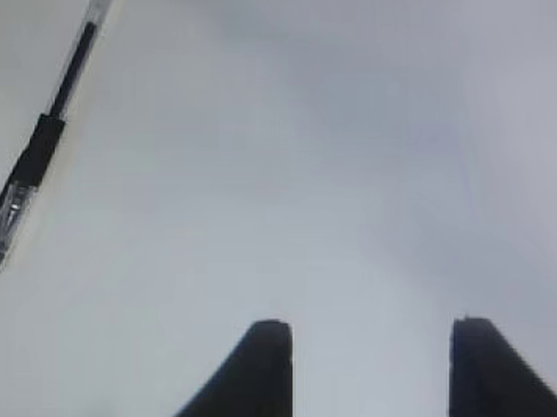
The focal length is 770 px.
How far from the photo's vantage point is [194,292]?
0.324 m

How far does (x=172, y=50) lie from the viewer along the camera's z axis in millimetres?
333

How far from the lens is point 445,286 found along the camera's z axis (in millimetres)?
308

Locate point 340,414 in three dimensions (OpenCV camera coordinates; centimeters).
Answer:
(2.5, 8.2, 31.1)

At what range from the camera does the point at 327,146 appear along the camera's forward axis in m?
0.320

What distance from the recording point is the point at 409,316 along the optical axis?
30.9cm

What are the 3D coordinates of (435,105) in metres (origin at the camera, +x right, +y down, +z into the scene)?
(0.065, -0.043, 0.314)

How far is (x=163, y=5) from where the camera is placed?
335 millimetres

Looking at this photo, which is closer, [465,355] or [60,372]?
[465,355]

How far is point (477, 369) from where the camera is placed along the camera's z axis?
0.098 m

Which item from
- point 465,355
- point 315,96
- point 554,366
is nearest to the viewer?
point 465,355

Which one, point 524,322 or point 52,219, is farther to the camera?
point 52,219

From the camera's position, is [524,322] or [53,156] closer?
[524,322]

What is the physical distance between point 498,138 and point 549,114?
2.3 centimetres

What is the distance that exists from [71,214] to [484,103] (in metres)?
0.179

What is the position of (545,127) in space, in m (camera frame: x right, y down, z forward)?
(0.109, -0.033, 0.306)

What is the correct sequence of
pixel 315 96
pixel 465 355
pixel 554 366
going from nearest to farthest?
pixel 465 355
pixel 554 366
pixel 315 96

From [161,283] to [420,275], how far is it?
106mm

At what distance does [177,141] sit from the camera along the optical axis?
1.082 feet

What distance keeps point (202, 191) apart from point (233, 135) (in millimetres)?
27

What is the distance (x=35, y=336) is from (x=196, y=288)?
69 millimetres

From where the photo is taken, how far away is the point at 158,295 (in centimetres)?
32.6

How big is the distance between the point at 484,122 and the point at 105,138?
0.159 meters
